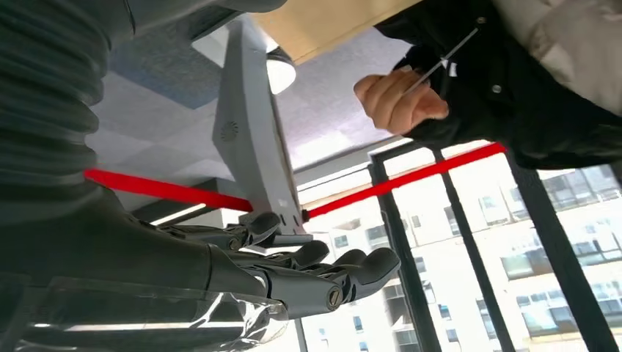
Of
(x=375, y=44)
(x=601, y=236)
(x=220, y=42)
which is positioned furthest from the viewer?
(x=601, y=236)

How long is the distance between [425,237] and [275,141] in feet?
7.651

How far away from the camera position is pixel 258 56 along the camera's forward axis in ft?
4.777

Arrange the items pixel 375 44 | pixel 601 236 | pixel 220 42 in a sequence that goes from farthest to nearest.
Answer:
pixel 601 236
pixel 375 44
pixel 220 42

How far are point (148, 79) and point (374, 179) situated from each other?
250.1 centimetres

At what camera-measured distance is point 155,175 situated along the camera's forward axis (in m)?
2.797

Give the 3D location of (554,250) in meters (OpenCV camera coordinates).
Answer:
(2.068, 0.594, 2.641)

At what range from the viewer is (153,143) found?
2252 millimetres

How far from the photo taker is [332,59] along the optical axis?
1826 millimetres

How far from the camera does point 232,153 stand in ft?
4.153

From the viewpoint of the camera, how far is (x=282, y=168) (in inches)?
54.29

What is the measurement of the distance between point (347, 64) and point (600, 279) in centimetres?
263.5

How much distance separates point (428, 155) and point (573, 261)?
1530 millimetres

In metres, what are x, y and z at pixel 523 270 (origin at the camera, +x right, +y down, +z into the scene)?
(1.887, 0.797, 2.768)

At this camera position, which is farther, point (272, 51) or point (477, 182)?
point (477, 182)

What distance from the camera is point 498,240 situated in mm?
2900

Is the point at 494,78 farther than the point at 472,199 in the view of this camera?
No

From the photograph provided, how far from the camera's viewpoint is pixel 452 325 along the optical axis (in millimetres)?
2929

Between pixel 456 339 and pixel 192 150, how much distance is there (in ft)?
9.442

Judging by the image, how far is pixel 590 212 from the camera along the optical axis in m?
2.611

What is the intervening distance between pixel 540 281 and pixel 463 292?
62.8cm

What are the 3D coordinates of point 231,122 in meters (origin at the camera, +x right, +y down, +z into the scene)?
(-0.323, -0.236, 1.296)
